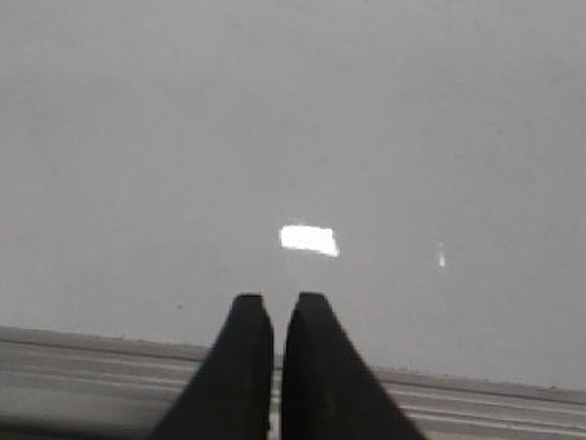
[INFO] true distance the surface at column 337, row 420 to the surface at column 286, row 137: 9.7 cm
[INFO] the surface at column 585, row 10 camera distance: 17.4 cm
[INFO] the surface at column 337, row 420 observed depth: 8.2 cm
